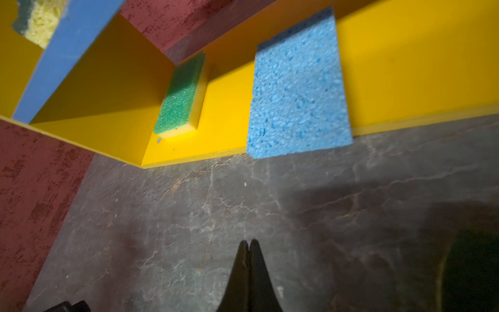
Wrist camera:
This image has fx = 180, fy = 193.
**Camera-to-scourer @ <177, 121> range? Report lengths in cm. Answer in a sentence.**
I'd estimate 21.7 centimeters.

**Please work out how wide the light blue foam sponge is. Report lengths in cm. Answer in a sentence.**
It measures about 7.5 centimeters.

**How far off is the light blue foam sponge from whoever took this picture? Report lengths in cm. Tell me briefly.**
Looks like 13.1 centimeters.

